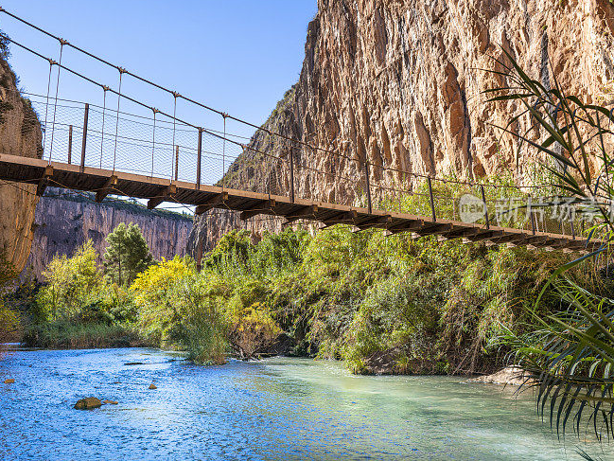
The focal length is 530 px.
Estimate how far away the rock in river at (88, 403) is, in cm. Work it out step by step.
Opposite edges: (73, 406), (102, 403)
Physical span ≈ 40.0 cm
Apparent span = √((102 − 73)² + (406 − 403)²) = 29 px
Depth = focal length × physical span ÷ apparent span = 530 × 40.0 ÷ 29 = 731.0 cm
